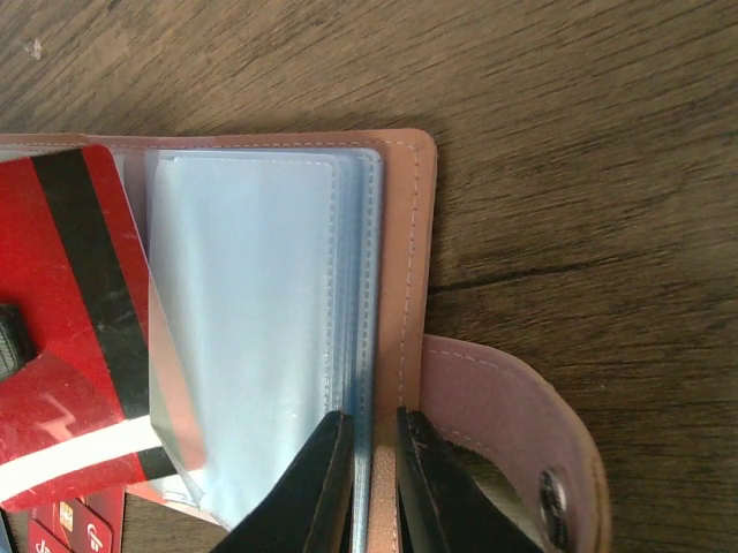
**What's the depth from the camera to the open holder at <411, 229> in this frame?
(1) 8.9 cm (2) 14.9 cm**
1

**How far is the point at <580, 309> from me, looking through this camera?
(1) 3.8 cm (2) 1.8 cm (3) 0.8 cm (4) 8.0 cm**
4

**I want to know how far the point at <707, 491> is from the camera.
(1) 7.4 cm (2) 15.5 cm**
1

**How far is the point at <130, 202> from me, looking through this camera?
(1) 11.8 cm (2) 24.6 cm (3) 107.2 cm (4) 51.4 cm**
1

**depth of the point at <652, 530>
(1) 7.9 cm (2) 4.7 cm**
1

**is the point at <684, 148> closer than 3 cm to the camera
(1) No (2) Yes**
1

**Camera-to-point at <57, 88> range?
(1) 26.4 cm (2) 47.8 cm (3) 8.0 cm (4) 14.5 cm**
4

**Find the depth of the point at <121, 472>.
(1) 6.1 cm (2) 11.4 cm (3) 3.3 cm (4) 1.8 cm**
2

